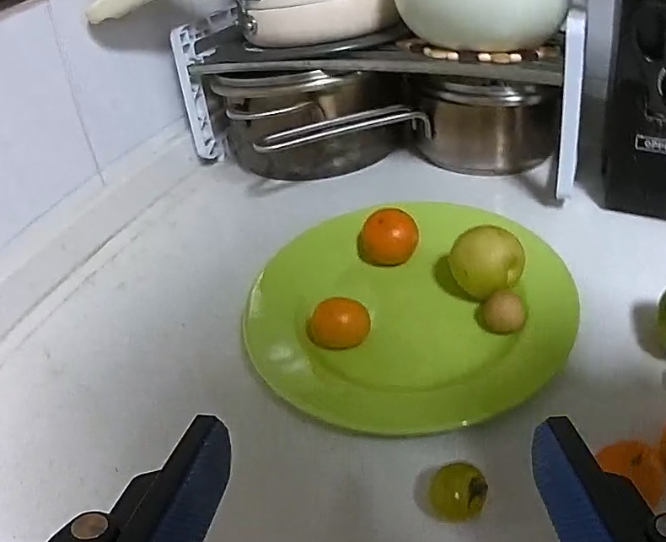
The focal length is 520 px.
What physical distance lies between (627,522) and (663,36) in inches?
14.39

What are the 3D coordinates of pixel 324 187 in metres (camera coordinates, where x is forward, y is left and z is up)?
(0.510, 0.008, 0.082)

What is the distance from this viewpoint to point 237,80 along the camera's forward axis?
465 mm

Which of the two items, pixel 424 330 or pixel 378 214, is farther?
pixel 378 214

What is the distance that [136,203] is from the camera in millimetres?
517

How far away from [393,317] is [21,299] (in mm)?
331

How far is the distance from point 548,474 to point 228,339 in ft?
0.928

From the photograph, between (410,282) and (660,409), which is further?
(410,282)

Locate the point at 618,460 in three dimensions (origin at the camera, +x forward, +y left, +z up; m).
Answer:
(0.201, -0.130, -0.088)

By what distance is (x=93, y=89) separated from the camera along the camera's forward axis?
0.450 metres

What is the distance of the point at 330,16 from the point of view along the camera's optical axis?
1.428 feet

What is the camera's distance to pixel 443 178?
49.3 centimetres

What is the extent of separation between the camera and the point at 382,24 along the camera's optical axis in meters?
0.455

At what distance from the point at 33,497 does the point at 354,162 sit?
41.4cm

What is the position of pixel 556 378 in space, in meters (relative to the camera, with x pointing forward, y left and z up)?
(0.284, -0.133, -0.064)

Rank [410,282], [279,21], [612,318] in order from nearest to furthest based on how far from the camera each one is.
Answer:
[612,318], [410,282], [279,21]

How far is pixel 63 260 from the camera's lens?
44.7 cm

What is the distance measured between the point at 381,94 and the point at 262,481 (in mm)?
374

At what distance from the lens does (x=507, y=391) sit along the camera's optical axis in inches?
10.39

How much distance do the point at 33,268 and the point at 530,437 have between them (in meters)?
0.424

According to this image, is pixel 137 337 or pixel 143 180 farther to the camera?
pixel 143 180

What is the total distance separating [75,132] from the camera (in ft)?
1.466

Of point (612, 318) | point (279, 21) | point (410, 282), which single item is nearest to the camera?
point (612, 318)
